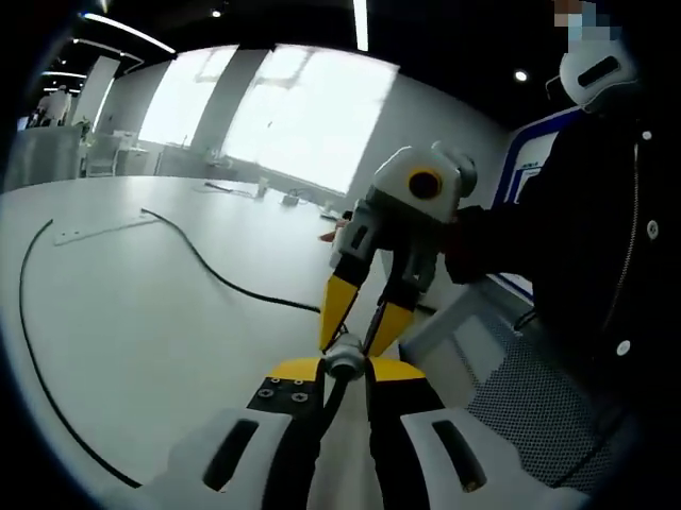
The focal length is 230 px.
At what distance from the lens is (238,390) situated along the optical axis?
0.539 feet

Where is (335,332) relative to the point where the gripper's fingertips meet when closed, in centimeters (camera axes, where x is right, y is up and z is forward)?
(-0.9, 1.1, 2.4)

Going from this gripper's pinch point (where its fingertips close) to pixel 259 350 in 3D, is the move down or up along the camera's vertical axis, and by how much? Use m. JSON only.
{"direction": "down", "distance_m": 0.045}

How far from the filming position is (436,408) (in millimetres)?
60

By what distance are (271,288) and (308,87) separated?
281.0cm

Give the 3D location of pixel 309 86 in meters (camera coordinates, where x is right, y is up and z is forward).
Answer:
(-0.432, 2.103, 2.154)

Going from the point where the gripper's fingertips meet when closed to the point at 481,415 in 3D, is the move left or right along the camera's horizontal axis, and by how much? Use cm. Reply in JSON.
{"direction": "right", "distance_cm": 13.4}

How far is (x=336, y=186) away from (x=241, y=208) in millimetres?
1749

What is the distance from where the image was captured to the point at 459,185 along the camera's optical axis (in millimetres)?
158

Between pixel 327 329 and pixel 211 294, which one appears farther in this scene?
pixel 211 294

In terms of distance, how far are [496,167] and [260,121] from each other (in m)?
2.95

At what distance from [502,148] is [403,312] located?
2.94 metres

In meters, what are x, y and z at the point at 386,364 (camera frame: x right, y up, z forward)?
(0.021, -0.054, 0.103)

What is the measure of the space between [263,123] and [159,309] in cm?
289.5

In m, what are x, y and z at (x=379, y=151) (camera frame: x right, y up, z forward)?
(0.383, 1.168, 2.256)

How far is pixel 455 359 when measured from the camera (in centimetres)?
24.2

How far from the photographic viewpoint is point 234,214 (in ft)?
2.37

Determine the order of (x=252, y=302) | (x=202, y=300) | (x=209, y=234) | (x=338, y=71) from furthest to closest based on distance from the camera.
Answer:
(x=338, y=71) → (x=209, y=234) → (x=252, y=302) → (x=202, y=300)

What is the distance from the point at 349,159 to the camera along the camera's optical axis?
7.689 feet

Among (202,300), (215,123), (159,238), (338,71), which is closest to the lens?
(202,300)

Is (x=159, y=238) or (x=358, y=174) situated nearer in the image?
(x=159, y=238)

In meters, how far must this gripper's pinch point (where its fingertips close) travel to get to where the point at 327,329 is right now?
0.03

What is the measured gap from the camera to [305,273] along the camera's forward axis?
18.96 inches

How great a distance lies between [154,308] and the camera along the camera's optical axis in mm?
196

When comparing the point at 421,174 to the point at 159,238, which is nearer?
the point at 421,174

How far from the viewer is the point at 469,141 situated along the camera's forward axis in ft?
6.71

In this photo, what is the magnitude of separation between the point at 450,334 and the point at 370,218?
8.32 inches
